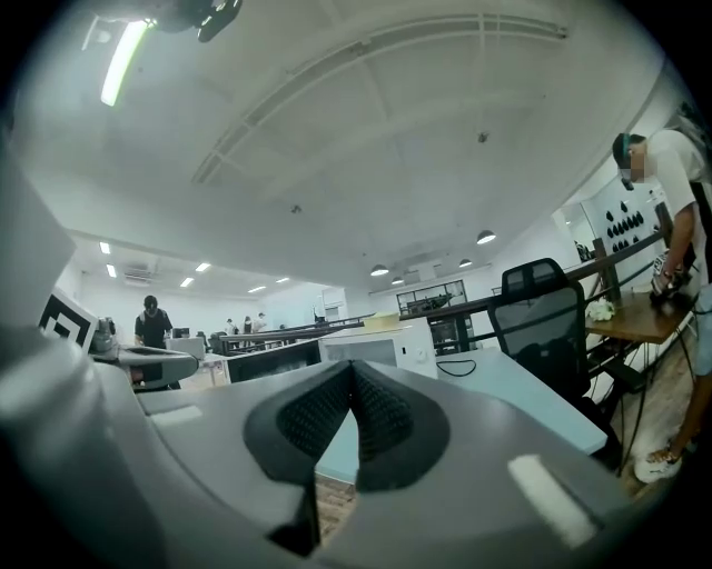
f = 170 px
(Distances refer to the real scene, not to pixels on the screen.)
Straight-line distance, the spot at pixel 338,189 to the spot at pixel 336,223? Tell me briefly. Estimated: 1.11 metres.
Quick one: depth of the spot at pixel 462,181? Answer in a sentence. It's roughly 3.35 metres from the lens.
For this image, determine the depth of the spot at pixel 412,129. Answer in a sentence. The depth is 2.29 metres.
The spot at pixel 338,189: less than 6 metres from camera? Yep
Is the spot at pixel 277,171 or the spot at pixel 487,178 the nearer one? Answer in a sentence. It looks like the spot at pixel 277,171 is nearer.
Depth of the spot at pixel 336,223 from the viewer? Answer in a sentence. It's about 4.44 metres away.
